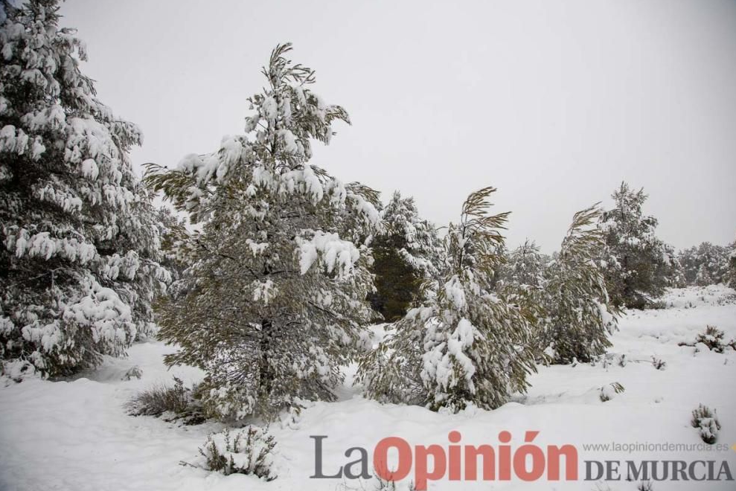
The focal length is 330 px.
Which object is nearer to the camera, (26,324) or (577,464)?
(577,464)

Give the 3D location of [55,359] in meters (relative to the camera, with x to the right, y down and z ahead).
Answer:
(-7.06, 2.58, 7.53)

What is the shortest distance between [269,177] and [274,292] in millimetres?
1923

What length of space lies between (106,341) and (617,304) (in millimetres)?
20056

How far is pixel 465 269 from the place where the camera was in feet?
19.4

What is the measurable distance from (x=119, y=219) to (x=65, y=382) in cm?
451

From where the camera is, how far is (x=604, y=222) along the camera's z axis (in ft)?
66.2

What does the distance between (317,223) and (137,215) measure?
284 inches

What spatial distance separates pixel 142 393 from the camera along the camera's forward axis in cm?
698

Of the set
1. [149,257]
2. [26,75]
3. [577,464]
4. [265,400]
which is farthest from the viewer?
[149,257]

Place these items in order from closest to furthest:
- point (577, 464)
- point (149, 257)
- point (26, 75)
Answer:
point (577, 464)
point (26, 75)
point (149, 257)

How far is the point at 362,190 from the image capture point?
20.8 feet

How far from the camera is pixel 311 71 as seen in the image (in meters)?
6.05

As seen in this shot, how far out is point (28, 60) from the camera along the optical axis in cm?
740

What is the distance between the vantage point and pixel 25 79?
7405 mm

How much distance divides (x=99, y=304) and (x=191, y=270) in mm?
3432

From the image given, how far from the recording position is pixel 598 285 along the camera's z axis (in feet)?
28.4

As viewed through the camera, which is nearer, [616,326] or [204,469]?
[204,469]

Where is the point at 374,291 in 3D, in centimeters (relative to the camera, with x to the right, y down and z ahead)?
(12, 83, 601)

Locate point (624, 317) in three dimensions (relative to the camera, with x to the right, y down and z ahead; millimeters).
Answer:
(12057, 3378, 15750)

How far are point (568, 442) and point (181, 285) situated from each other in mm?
6161

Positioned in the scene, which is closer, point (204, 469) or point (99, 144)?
point (204, 469)

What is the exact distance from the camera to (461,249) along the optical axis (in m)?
6.02
